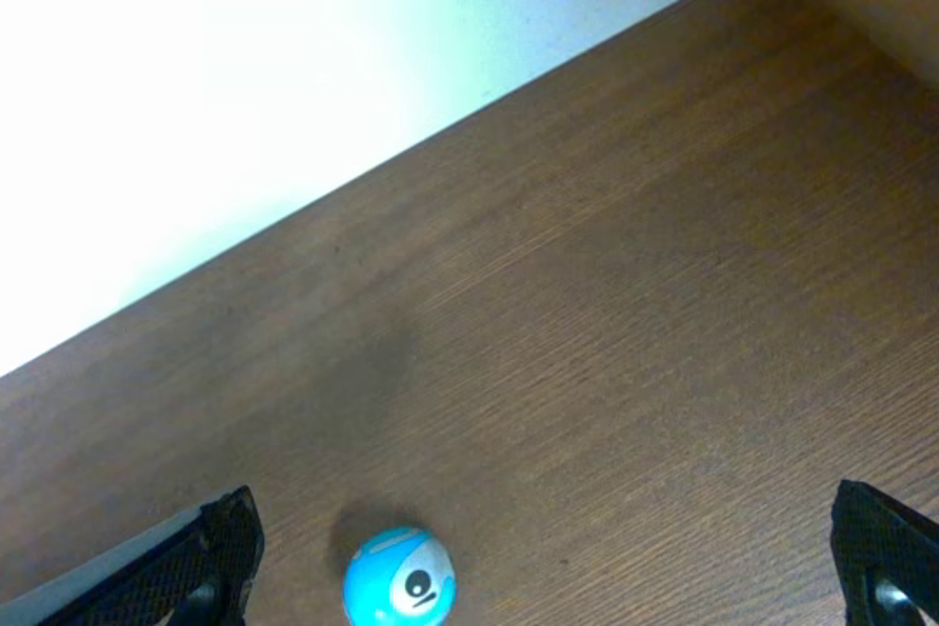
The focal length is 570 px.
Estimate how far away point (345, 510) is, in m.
0.358
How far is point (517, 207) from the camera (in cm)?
43.1
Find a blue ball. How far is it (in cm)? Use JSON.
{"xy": [402, 585], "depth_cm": 28.1}
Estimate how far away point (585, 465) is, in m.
0.344
